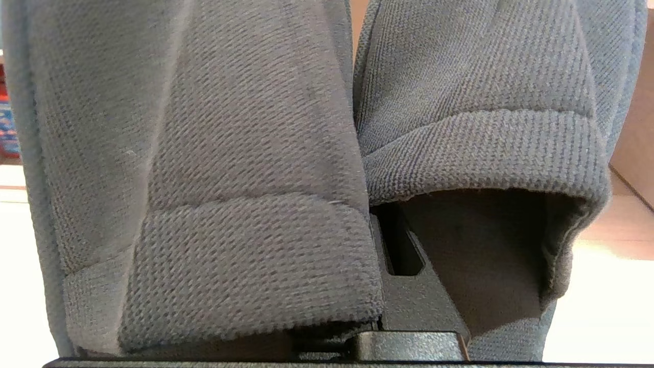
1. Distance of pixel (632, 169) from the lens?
It's 45 inches away.
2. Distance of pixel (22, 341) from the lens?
It's 26 inches away.
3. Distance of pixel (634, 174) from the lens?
It's 45 inches away.
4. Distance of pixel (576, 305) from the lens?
It's 32 inches away.
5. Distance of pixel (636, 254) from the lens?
It's 37 inches away.
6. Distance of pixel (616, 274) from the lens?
It's 35 inches away.
